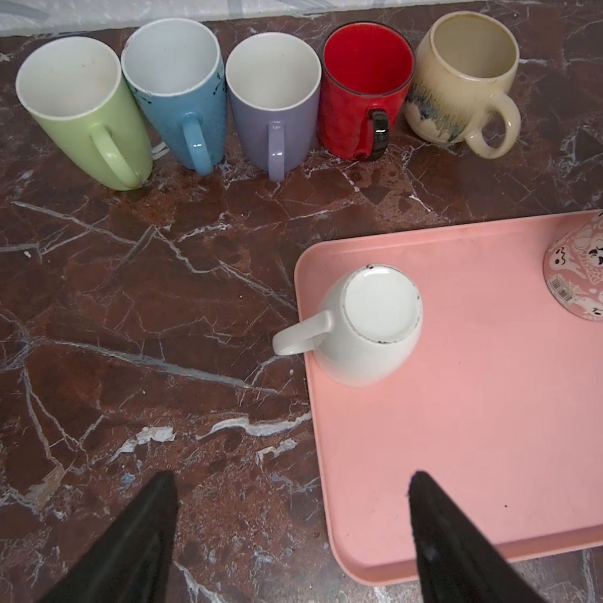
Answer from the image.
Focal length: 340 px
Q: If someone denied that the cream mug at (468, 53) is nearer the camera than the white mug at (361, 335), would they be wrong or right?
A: right
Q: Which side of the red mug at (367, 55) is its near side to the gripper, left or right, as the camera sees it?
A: left
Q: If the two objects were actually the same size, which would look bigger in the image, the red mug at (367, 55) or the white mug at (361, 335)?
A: the white mug
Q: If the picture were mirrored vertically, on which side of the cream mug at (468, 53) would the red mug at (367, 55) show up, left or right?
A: left
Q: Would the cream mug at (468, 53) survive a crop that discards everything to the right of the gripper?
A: no
